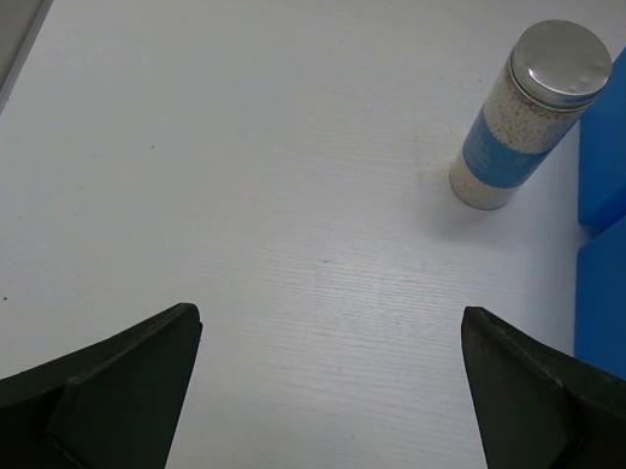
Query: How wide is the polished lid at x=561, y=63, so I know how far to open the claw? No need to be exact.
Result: 5 cm.
